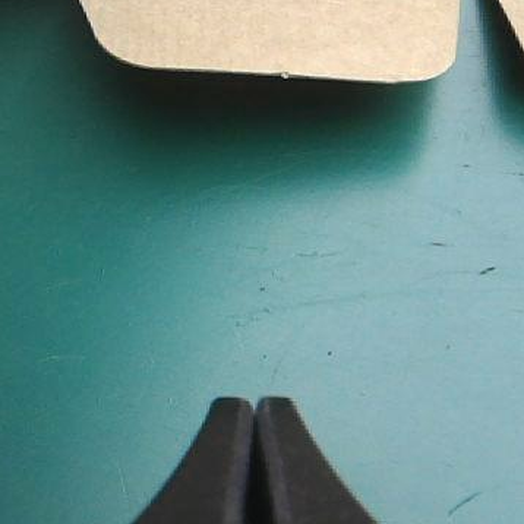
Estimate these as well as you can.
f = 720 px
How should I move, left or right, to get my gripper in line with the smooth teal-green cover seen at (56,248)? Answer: left
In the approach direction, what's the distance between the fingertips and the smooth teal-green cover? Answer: about 5.9 inches
